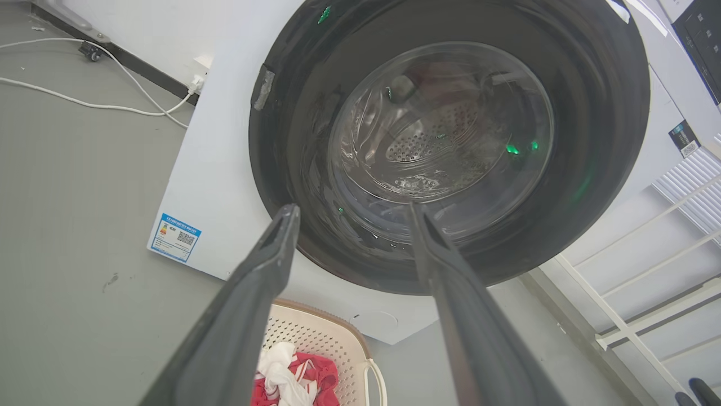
please estimate depth for the spot at column 105, row 166
[metres] A rough figure will do.
Answer:
0.63
Checking: how far is the spot at column 377, row 179 from my camera right now (metres)? A rough figure will do.
Answer:
0.46
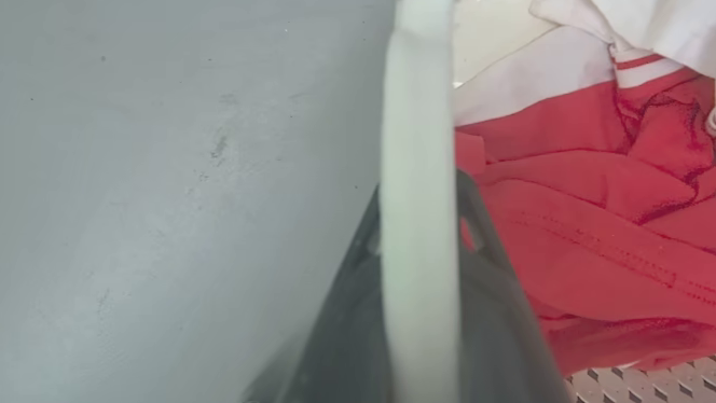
please estimate depth for the spot at column 51, row 82
[metres] A rough figure will do.
Answer:
0.48
Checking: how far is the spot at column 663, row 29 from my camera right now (metres)? A rough figure will do.
Answer:
0.21
